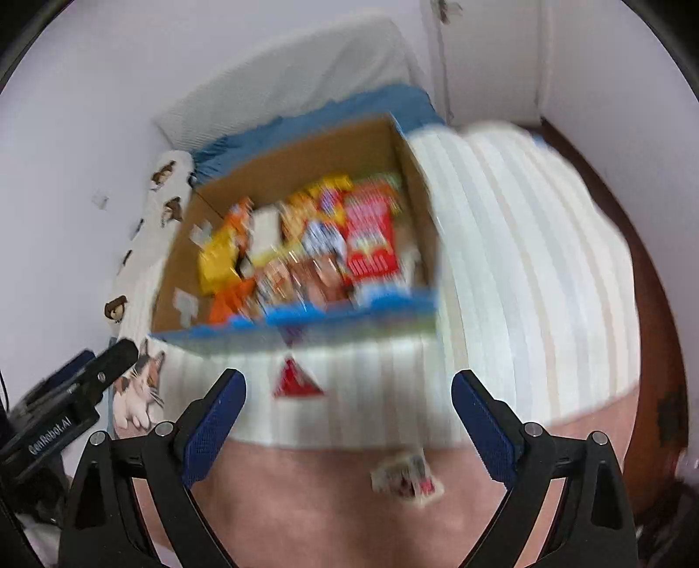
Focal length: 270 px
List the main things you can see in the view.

I can see a bed with striped and pink bedding, a cardboard box of colourful packets, two small packets lying outside it, a pillow, a cloth with animal pictures, a door and the gripper's two fingers.

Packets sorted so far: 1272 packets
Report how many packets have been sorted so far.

So far, 1272 packets have been sorted.

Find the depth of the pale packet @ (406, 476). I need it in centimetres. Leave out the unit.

21.7

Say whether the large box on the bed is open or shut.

The large box is open at the top.

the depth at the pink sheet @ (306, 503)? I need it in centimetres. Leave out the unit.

22.6

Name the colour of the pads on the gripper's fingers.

The pads on the gripper's fingers are dark blue.

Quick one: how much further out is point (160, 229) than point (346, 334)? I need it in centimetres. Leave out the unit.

66.2

